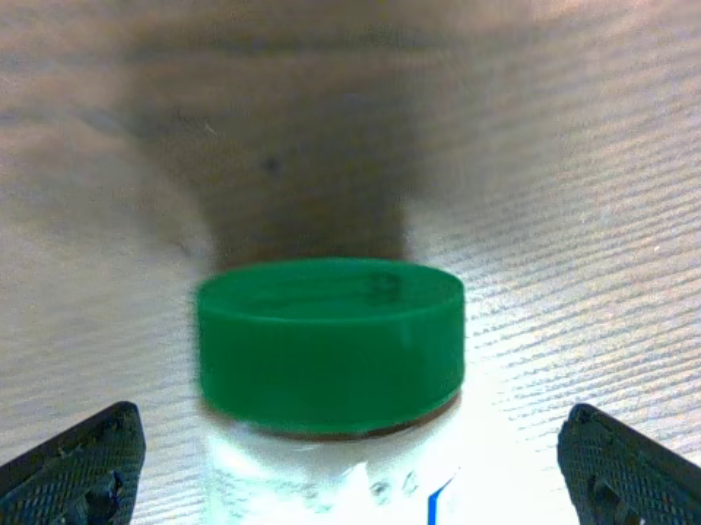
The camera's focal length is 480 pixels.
**What's the left-right separation from the fingertips to the jar seen at x=333, y=333?**
0.2 cm to the left

**In the tool frame, where vertically is the jar seen at x=333, y=333 compared with the gripper's line of pointing?
[A] 2.2 cm up [B] 2.2 cm down**
A

